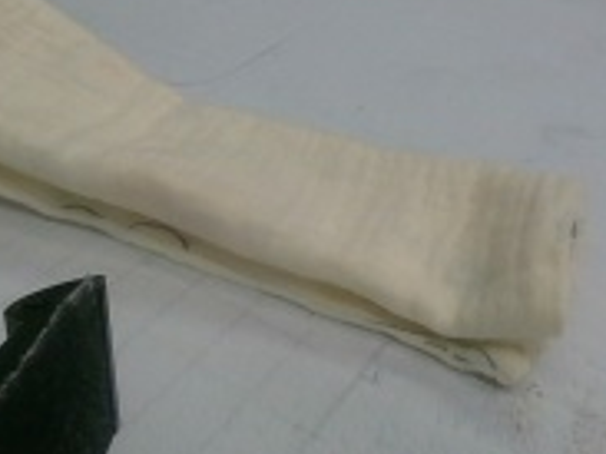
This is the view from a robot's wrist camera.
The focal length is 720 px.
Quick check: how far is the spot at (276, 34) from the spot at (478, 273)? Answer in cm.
~19.0 cm
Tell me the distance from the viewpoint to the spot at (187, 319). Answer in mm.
~207 mm
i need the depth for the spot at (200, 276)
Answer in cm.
~22.1 cm
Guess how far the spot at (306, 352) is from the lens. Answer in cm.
~19.9 cm
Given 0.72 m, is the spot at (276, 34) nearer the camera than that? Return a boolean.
true
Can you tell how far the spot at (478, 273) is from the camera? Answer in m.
~0.204 m
